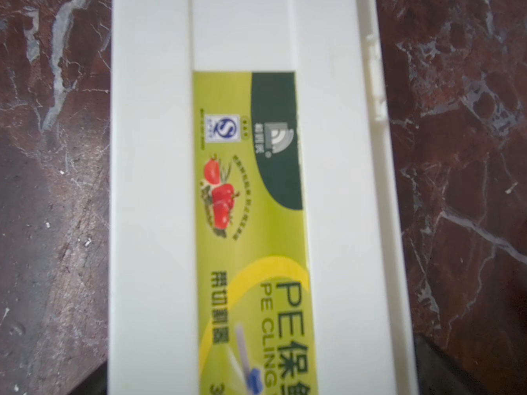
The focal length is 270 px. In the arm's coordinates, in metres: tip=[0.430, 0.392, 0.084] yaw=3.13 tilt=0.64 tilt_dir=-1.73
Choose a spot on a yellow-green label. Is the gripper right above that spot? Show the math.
Yellow-green label: pixel (252, 241)
Where the gripper would land: (279, 344)
Offset right in the image ≈ -0.010 m
Offset up in the image ≈ 0.034 m
Image right, in the arm's axes = (cos(yaw), sin(yaw)) = (cos(3.13), sin(3.13)) = (-1.000, 0.012)
Image up, in the arm's axes = (-sin(yaw), cos(yaw)) = (-0.012, -1.000)
Move = offset right × image right + offset up × image up = -0.010 × (-1.000, 0.012) + 0.034 × (-0.012, -1.000) = (0.010, -0.034) m
Goal = tip + move = (0.430, 0.392) + (0.010, -0.034) = (0.440, 0.358) m
Length of the move = √(0.010² + (-0.034)²) = 0.035 m
Lined up (within 0.02 m)? 0.035 ≥ 0.02, so no
